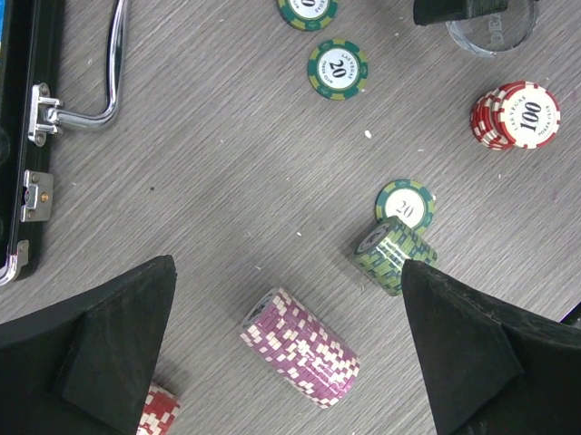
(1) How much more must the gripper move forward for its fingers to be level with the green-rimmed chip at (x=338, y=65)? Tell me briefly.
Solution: Around 16.0 cm to go.
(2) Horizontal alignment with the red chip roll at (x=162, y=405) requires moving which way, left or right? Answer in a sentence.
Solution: The answer is left.
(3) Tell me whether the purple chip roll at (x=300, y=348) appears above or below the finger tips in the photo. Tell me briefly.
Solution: In the photo, the purple chip roll at (x=300, y=348) is below the finger tips.
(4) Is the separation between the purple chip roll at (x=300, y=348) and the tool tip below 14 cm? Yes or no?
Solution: Yes
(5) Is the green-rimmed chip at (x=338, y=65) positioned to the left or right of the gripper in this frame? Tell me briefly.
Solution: Right, no doubt.
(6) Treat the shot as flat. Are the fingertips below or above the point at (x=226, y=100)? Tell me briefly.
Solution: In the shot, the fingertips are below the point at (x=226, y=100).
